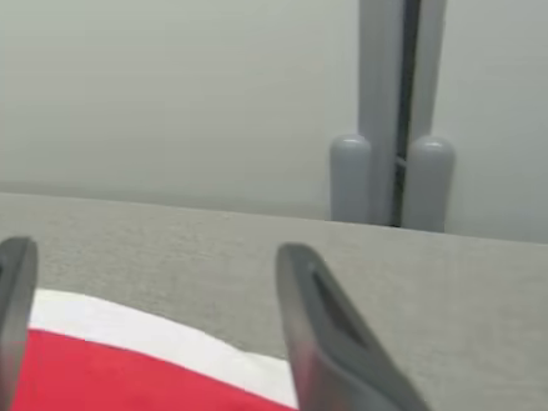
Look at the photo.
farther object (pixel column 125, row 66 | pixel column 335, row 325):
pixel column 125, row 66
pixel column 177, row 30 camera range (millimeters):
580
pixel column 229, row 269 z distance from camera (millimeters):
330
